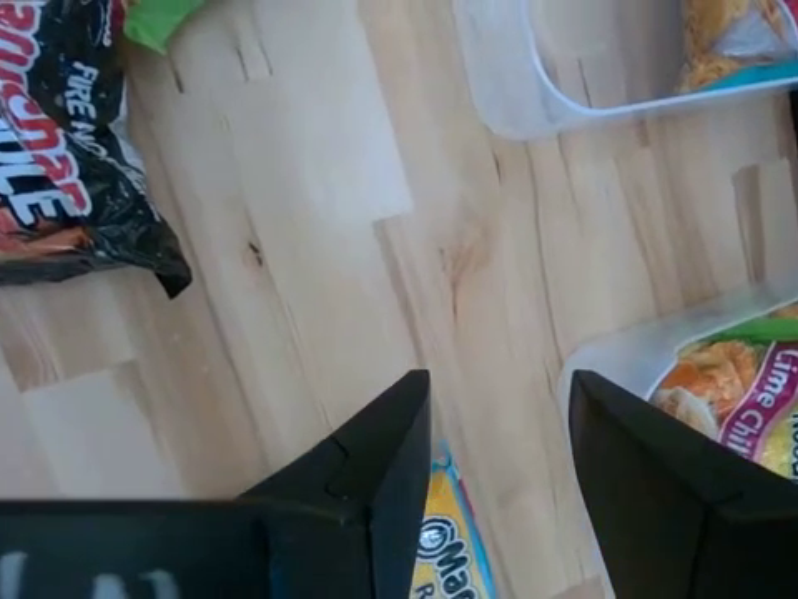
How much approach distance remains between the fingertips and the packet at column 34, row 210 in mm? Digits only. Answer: 74
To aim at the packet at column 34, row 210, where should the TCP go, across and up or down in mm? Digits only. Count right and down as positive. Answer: -146, -24
